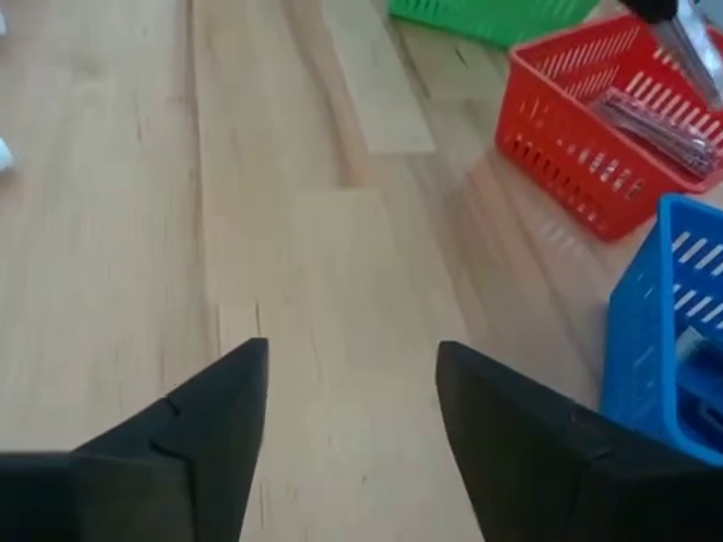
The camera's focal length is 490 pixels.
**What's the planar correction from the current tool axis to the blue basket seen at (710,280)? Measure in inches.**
right 6.3 inches; down 0.9 inches

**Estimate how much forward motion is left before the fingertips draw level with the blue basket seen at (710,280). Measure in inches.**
4.0 inches

